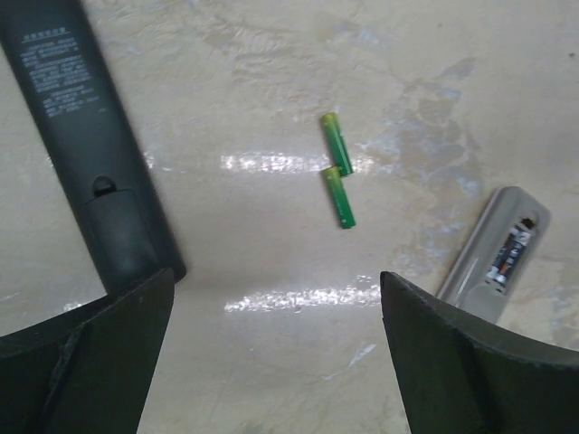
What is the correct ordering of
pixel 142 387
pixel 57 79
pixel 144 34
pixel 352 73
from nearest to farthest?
pixel 142 387
pixel 57 79
pixel 144 34
pixel 352 73

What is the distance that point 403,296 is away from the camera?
0.386ft

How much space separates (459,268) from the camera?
26.0 centimetres

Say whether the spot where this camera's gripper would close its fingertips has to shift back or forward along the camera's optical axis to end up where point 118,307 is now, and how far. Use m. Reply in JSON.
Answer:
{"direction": "back", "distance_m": 0.048}

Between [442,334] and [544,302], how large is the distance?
27.0cm

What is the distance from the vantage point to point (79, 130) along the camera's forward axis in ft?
0.630

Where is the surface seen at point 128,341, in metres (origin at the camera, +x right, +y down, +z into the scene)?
(-0.051, 0.037, 0.106)

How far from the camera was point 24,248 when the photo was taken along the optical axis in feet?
0.664

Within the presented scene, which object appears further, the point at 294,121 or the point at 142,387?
the point at 294,121

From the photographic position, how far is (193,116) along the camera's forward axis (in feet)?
0.727

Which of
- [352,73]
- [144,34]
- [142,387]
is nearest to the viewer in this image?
[142,387]

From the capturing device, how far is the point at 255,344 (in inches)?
9.29

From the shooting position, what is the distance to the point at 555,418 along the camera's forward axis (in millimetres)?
54

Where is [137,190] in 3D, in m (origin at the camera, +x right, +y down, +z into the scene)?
(-0.090, -0.017, 0.200)

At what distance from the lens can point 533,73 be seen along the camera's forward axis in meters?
0.281

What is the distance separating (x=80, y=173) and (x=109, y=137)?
0.025 metres

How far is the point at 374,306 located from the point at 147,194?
0.561ft

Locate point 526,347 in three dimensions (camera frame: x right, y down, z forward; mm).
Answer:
(50, 27, 75)

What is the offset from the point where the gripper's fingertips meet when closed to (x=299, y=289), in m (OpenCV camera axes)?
(0.011, 0.024, 0.094)

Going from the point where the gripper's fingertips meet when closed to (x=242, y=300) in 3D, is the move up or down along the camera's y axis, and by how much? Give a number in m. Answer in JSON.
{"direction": "down", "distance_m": 0.029}

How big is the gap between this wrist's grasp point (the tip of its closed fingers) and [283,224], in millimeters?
92

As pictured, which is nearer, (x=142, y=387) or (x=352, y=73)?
(x=142, y=387)

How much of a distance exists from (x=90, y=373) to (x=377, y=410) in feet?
0.755

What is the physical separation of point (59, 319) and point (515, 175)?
0.311 meters

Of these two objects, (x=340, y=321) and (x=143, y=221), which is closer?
(x=143, y=221)

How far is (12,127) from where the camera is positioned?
199 millimetres

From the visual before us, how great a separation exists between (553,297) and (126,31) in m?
0.376
